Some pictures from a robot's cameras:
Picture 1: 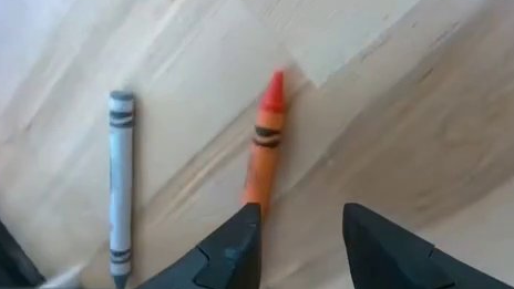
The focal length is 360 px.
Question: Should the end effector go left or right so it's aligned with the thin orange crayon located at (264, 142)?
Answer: left

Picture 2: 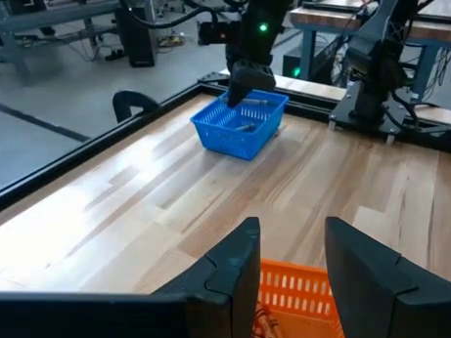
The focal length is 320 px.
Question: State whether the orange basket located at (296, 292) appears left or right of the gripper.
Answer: right

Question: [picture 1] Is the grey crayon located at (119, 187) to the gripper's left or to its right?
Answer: left

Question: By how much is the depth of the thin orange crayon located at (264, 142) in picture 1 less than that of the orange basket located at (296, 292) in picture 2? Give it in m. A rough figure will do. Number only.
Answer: 0.17

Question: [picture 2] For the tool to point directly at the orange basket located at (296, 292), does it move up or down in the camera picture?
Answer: down

